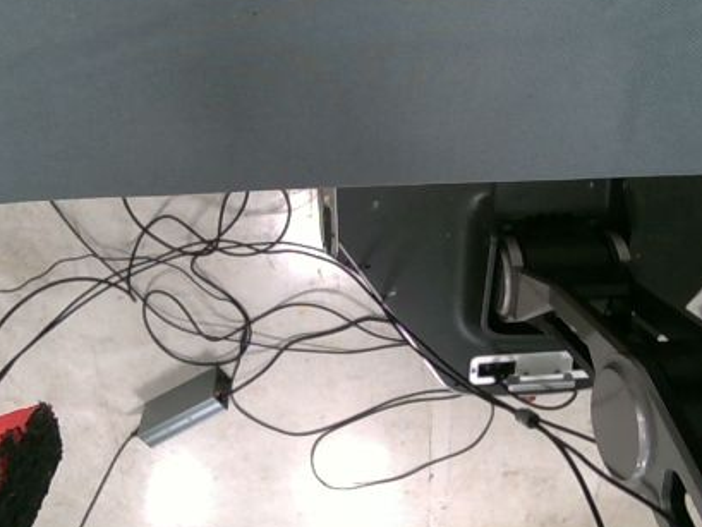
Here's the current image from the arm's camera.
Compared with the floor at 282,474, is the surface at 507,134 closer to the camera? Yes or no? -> Yes
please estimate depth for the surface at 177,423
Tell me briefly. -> Measured from the camera, the surface at 177,423 is 54.3 in away.
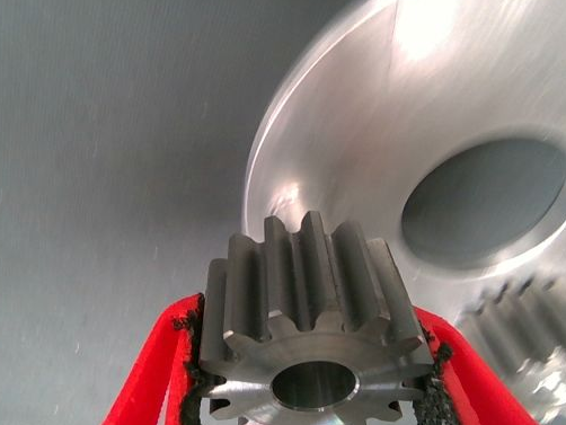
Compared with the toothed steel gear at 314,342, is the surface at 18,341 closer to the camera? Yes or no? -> No
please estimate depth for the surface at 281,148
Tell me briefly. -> Measured from the camera, the surface at 281,148 is 4.4 in away.
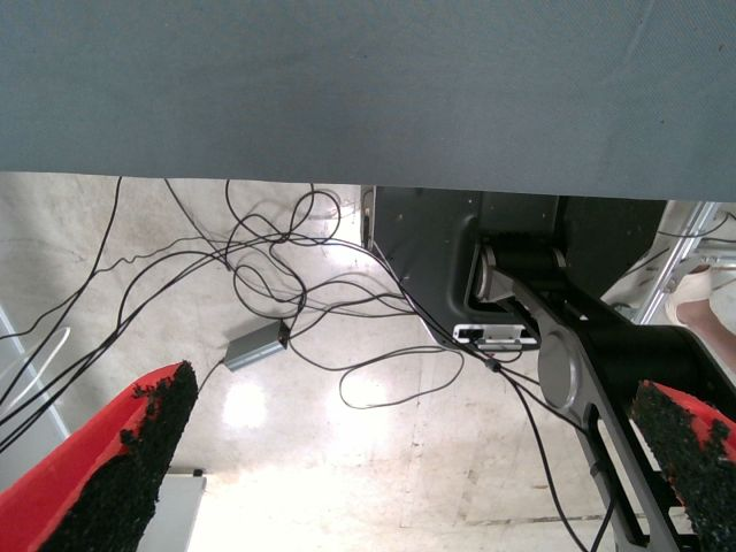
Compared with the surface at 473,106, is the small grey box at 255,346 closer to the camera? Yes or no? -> No
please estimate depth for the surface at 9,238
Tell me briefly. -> Measured from the camera, the surface at 9,238 is 47.5 in away.
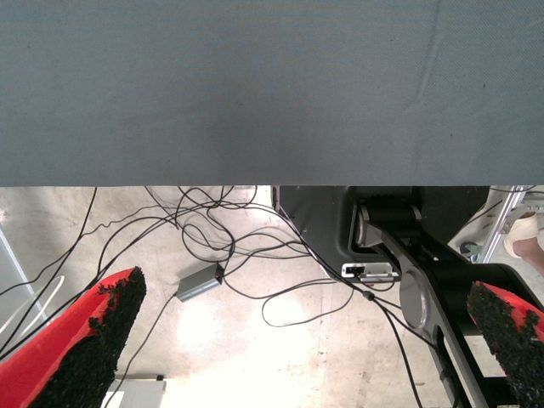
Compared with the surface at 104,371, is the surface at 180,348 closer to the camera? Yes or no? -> No
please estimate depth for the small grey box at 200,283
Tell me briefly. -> Measured from the camera, the small grey box at 200,283 is 54.8 in away.
